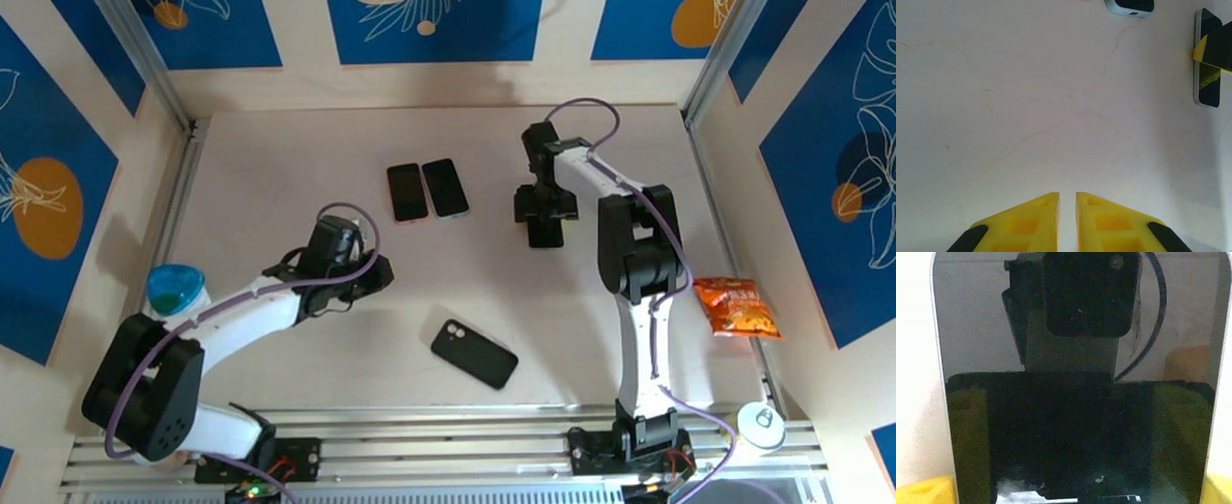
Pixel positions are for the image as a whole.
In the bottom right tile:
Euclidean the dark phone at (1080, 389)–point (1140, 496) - 3.8 centimetres.
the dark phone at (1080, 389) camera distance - 8.0 centimetres.
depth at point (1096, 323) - 7.6 centimetres.
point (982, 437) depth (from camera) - 8.3 centimetres.
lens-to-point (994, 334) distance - 7.7 centimetres.
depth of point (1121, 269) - 7.2 centimetres.
